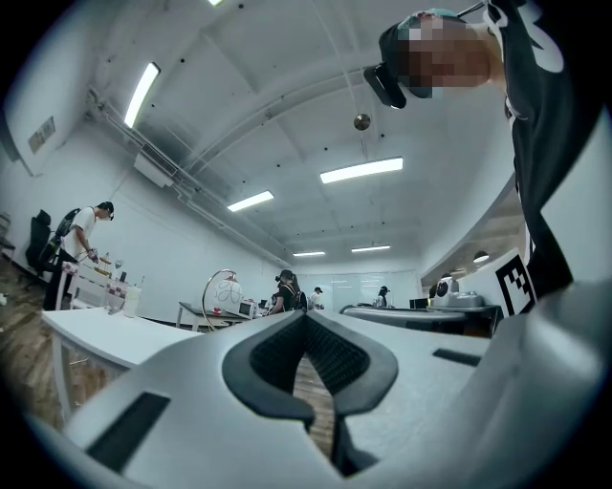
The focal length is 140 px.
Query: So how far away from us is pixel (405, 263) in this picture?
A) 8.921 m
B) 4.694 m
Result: B
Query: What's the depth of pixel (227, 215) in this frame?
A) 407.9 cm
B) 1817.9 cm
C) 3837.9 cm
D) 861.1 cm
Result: A
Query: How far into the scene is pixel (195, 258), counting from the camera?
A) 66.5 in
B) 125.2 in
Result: B
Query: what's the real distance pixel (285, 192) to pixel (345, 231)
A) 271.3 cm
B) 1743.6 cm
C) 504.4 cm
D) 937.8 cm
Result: A
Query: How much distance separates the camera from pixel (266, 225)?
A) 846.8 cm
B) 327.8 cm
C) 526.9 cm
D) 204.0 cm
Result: C
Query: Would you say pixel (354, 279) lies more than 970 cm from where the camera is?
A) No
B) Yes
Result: A
